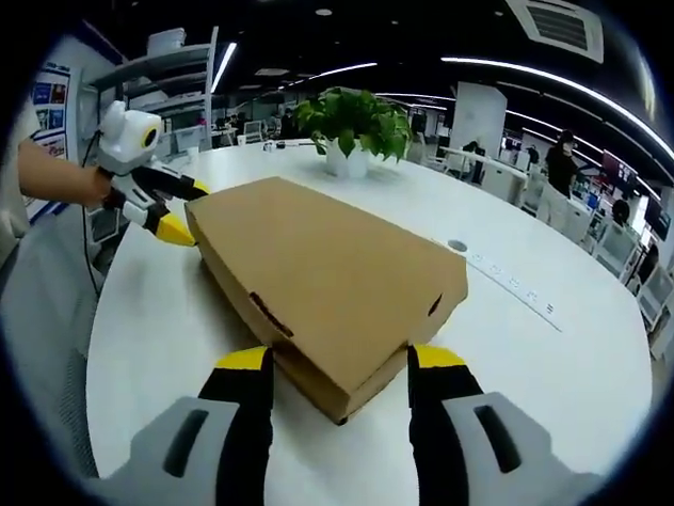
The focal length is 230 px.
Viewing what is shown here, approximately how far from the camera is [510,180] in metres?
2.088

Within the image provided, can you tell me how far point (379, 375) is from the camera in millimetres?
98

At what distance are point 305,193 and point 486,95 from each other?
5999 mm

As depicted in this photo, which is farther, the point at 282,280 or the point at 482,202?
the point at 482,202

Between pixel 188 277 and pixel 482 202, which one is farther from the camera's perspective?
pixel 482 202

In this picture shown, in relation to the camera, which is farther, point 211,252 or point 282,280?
point 211,252

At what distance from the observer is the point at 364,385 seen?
0.087 metres

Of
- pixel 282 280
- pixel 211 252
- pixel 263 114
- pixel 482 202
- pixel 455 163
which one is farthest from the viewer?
pixel 263 114

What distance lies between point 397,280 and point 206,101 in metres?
2.304

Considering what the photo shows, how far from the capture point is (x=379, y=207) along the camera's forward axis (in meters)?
0.492

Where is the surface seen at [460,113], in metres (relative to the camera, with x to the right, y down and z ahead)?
(2.975, -3.366, 4.072)

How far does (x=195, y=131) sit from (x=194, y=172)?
149.5 cm

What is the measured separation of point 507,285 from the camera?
0.282m

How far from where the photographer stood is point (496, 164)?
2.196 meters

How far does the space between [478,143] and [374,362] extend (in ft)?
18.987

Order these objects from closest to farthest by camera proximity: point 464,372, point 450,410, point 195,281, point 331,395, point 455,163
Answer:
point 450,410 < point 464,372 < point 331,395 < point 195,281 < point 455,163

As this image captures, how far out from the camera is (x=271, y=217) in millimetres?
206

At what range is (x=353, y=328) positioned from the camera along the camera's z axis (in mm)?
108

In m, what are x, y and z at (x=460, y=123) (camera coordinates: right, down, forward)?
(2.966, -3.124, 4.169)

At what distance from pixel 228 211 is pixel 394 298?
18.8 cm

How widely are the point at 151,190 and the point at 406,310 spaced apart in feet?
1.061

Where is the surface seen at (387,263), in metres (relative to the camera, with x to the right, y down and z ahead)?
(0.035, 0.007, 0.153)

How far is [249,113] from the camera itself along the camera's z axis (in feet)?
16.852
